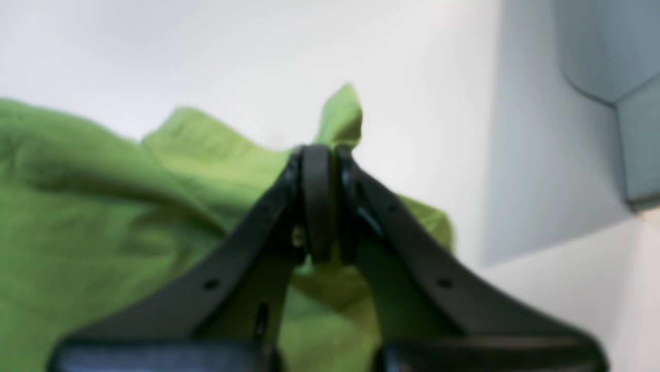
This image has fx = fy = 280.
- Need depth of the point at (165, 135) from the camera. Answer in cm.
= 16.9
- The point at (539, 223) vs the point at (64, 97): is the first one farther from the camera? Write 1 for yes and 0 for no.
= 1
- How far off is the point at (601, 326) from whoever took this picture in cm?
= 19.8
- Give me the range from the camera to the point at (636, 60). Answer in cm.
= 26.1
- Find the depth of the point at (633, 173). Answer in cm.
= 24.2
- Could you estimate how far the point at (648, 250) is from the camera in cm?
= 22.9
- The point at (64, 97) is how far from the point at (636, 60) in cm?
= 47.0
